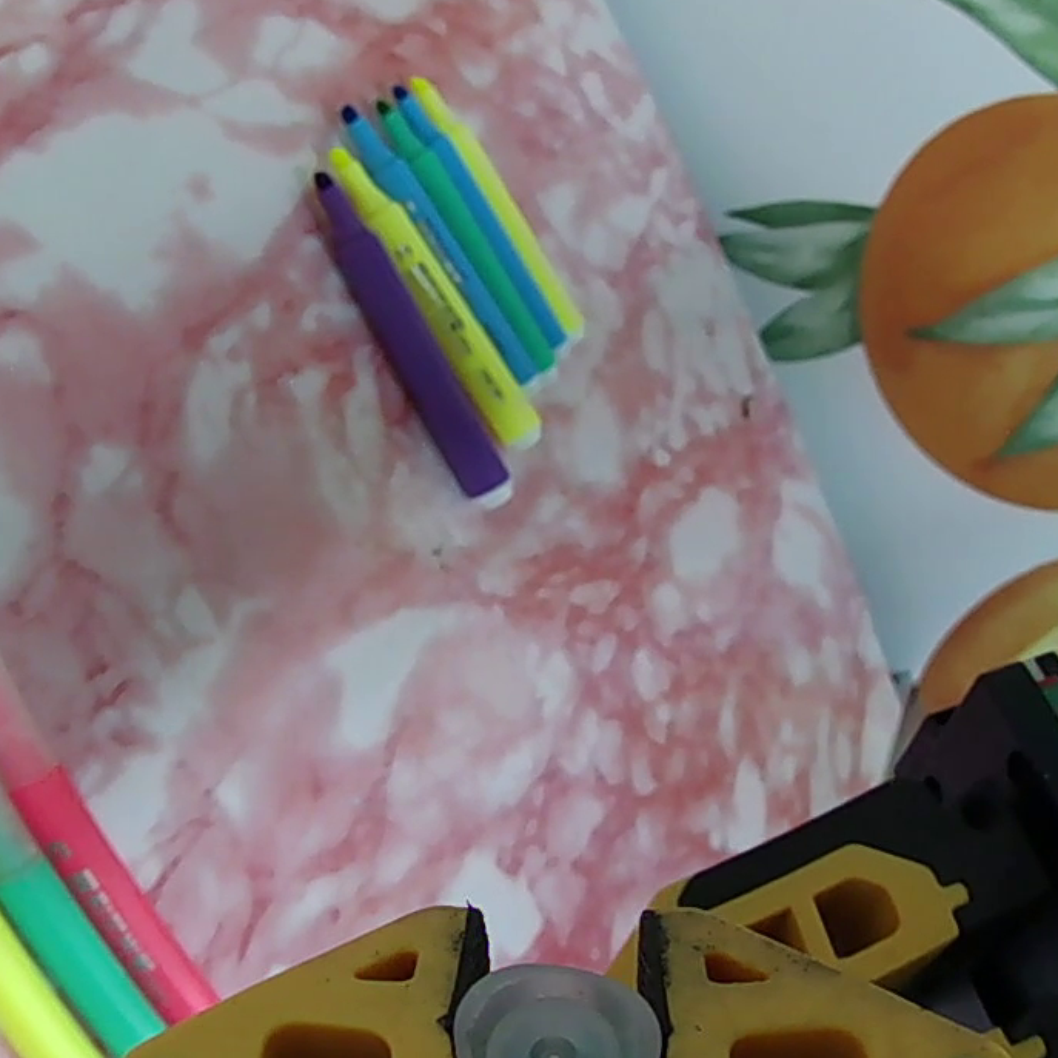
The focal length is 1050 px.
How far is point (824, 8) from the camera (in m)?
0.578
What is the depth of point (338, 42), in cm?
36.0
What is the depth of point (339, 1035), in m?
0.068
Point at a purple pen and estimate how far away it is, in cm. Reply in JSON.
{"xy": [396, 324], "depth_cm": 32.8}
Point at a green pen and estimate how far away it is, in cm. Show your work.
Position in the image: (404, 137)
Opposite edges: (382, 100), (551, 366)
Apparent span = √((551 − 382)² + (366 − 100)²) = 315 px
True span ≈ 11.6 cm
Distance = focal length × true span ÷ apparent span = 1050 × 11.6 ÷ 315 = 38.7 cm
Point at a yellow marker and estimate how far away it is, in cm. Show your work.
Position in the image: (479, 367)
Opposite edges: (346, 149), (528, 446)
Apparent span = √((528 − 346)² + (446 − 149)²) = 348 px
True span ≈ 11.9 cm
Distance = focal length × true span ÷ apparent span = 1050 × 11.9 ÷ 348 = 35.9 cm
